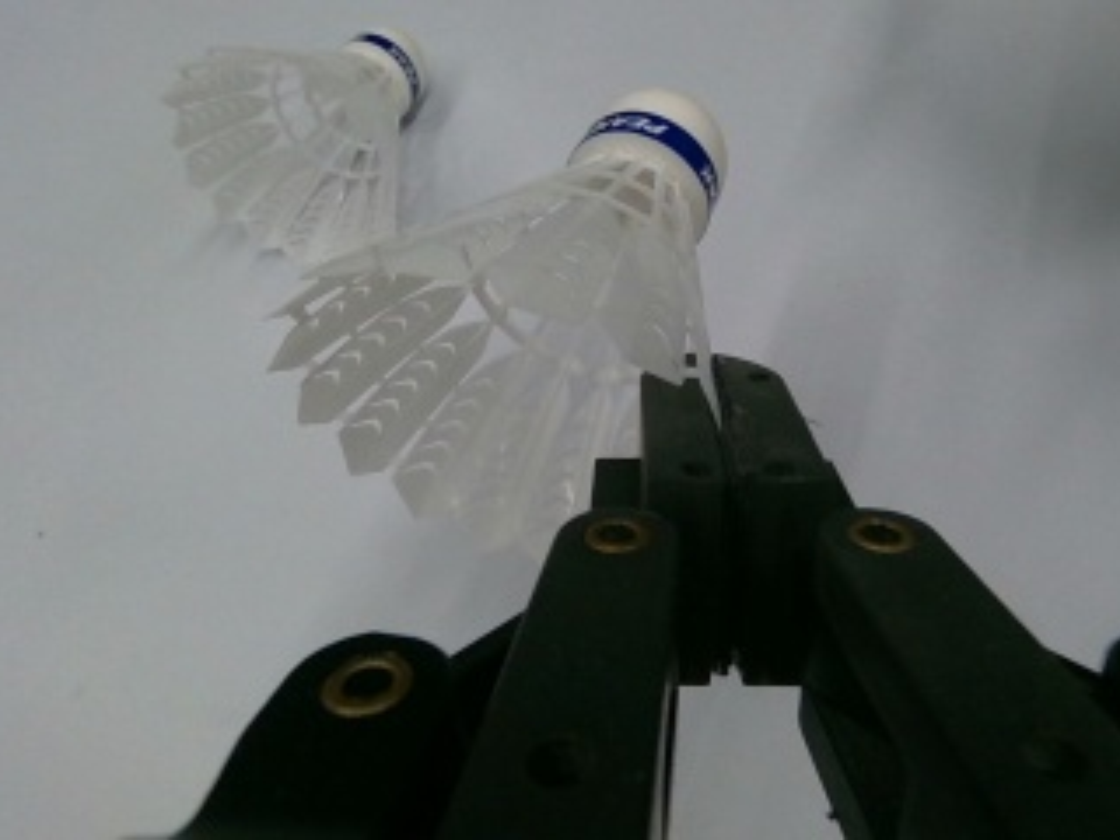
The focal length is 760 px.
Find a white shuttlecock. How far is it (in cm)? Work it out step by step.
Position in the image: (292, 117)
Endpoints: (188, 167), (397, 139)
Size in the image = √((397 - 188)² + (167 - 139)²) = 211 px
Physical size ≈ 6.0 cm
Depth = focal length × physical size / size in the image = 760 × 6.0 / 211 = 21.6 cm
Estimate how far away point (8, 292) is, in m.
0.236
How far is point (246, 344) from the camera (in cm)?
21.7
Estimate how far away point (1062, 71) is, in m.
0.235
